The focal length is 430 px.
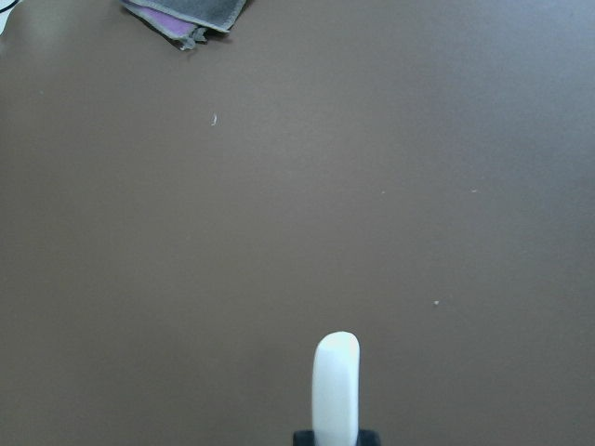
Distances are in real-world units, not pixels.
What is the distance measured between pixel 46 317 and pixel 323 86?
0.868 ft

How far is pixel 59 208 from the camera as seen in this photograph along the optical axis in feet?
1.120

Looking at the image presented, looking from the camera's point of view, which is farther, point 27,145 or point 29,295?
point 27,145

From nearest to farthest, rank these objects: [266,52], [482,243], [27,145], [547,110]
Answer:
[482,243]
[547,110]
[266,52]
[27,145]

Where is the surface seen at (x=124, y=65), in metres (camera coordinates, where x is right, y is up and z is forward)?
(-0.155, 0.139, 0.381)

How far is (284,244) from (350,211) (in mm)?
49

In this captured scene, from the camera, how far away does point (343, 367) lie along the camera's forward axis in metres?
0.148

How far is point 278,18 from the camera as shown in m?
0.360

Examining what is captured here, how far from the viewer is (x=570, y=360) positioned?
0.229m

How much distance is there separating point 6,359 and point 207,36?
296 mm

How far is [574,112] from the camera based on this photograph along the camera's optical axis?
0.277 meters

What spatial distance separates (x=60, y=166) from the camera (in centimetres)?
35.6

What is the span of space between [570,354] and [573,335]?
10 millimetres

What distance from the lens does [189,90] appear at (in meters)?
0.354

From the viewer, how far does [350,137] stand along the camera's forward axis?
1.005 feet

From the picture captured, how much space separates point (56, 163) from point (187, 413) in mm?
234

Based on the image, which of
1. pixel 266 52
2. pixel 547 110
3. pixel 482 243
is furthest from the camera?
pixel 266 52

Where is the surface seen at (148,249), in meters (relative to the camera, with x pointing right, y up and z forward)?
(-0.108, -0.020, 0.310)

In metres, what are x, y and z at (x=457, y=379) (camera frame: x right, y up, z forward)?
(0.088, -0.088, 0.238)

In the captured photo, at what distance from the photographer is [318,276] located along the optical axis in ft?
0.905

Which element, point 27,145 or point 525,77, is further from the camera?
point 27,145

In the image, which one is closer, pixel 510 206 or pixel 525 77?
pixel 510 206

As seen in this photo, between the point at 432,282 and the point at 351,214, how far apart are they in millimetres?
67
